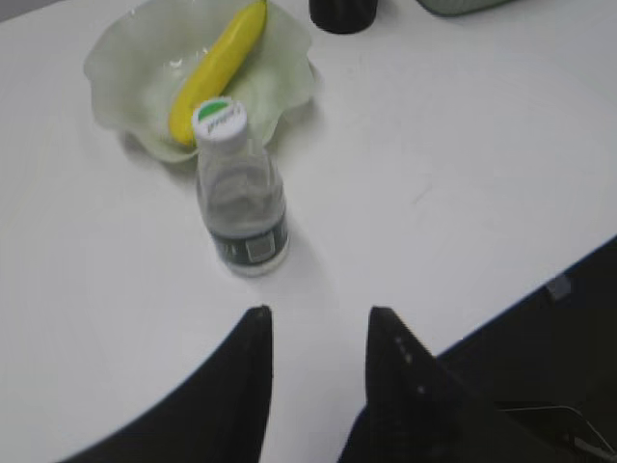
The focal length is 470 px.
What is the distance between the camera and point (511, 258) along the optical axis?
39.5 cm

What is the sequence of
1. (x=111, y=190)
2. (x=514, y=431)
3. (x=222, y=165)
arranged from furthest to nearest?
1. (x=111, y=190)
2. (x=222, y=165)
3. (x=514, y=431)

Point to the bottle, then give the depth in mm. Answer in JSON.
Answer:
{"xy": [239, 193], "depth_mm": 289}

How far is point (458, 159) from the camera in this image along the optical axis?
1.457ft

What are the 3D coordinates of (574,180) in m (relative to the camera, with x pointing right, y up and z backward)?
(0.240, 0.030, -0.432)

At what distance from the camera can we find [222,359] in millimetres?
90

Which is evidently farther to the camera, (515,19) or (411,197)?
(515,19)

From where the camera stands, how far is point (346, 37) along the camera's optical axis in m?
0.524

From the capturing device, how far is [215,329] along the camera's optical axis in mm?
366

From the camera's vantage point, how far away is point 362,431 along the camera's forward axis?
0.330m

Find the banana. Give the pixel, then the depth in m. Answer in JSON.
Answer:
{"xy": [220, 63], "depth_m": 0.453}

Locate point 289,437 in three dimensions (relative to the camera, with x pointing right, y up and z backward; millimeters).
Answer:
(-13, -154, -329)

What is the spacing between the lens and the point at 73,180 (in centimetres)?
43.3

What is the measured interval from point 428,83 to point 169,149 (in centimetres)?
26.8

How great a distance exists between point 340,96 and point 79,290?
0.298 meters

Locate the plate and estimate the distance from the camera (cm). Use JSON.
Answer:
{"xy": [115, 67], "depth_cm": 44.9}

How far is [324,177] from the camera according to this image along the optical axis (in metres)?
0.434

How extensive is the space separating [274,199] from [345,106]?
0.207m

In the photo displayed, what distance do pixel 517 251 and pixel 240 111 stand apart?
26.8 centimetres

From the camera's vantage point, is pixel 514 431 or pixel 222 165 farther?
pixel 222 165
